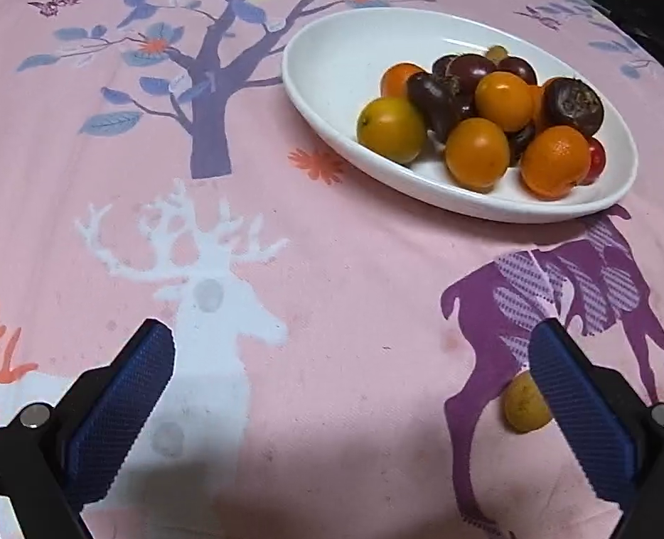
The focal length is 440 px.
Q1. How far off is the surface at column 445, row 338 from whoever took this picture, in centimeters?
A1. I'd estimate 18.6 centimeters.

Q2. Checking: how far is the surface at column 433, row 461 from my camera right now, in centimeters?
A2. I'd say 15.4 centimeters.

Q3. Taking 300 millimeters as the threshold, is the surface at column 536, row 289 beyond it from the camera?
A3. no

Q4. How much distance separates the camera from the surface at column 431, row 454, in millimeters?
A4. That's 155 millimeters.

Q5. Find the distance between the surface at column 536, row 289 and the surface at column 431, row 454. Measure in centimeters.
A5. About 10.0 centimeters apart.

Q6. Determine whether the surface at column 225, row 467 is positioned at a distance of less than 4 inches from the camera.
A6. no

